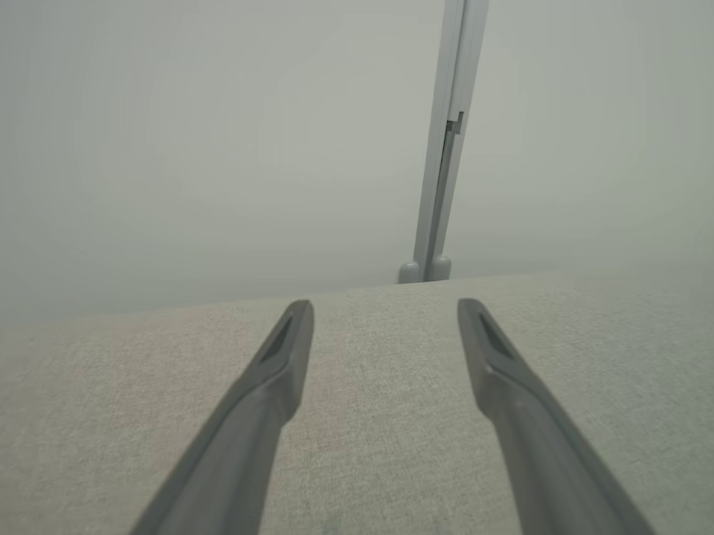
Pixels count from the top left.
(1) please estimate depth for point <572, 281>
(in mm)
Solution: 391mm.
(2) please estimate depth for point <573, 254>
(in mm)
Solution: 782mm.
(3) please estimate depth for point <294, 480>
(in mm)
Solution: 180mm.
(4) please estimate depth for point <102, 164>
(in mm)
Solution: 499mm.
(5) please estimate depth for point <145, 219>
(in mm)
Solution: 542mm.
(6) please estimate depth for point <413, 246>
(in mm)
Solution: 672mm.
